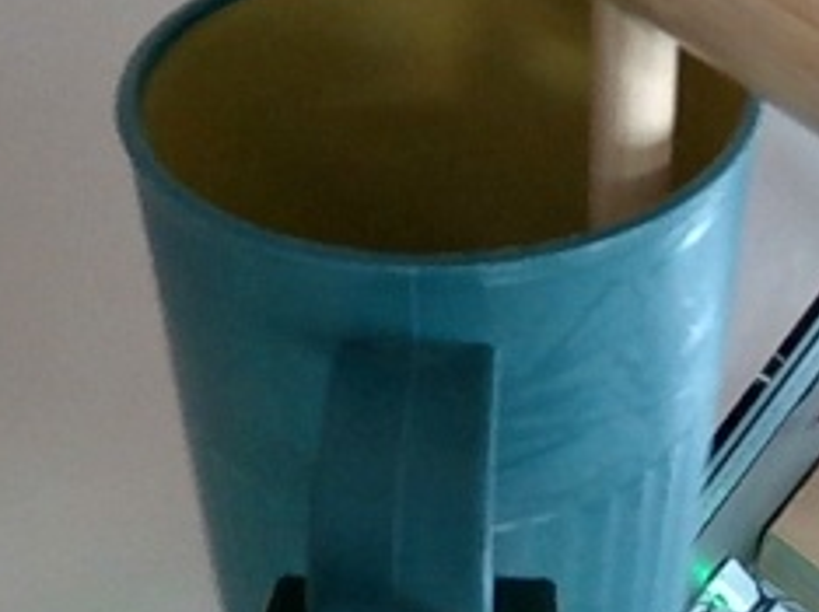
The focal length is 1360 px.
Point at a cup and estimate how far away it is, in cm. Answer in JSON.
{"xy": [446, 386], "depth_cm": 13.9}
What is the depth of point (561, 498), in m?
0.156
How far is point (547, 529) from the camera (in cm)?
15.7
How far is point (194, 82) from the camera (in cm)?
17.9
